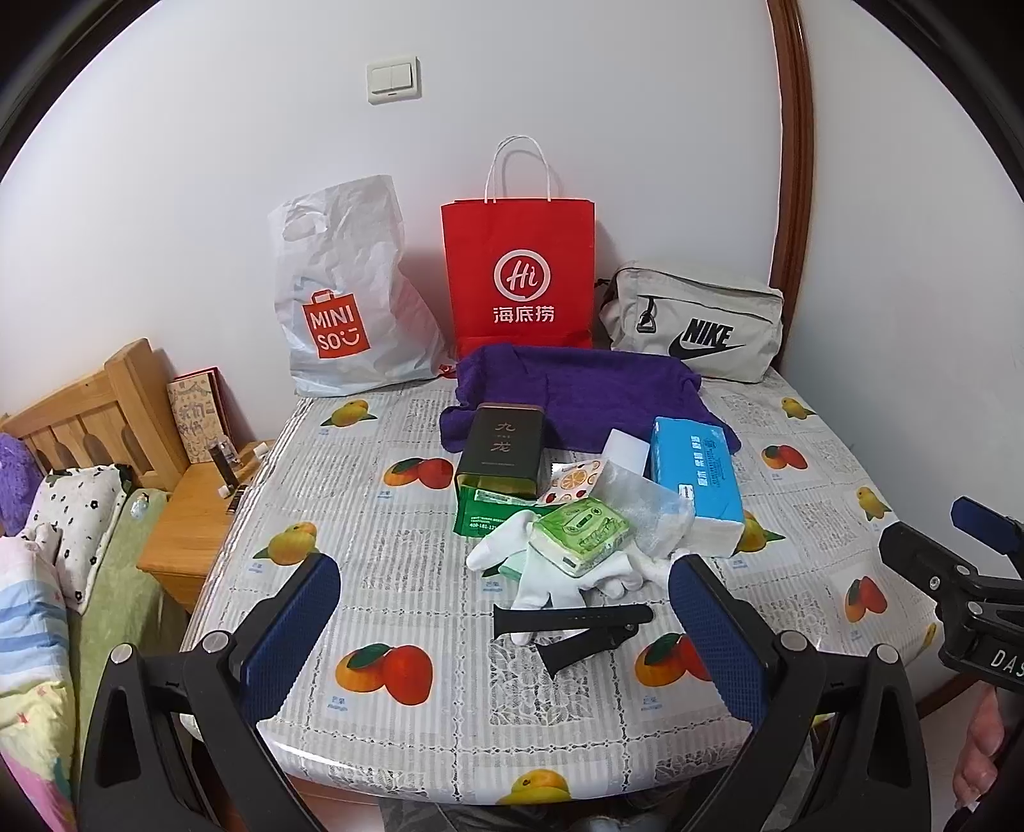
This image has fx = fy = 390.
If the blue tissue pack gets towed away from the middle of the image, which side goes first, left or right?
right
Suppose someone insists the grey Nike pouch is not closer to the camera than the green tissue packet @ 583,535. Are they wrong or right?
right
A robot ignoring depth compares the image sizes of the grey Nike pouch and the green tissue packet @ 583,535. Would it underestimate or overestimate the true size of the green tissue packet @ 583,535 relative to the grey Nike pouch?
overestimate
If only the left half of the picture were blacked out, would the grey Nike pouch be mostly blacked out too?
no
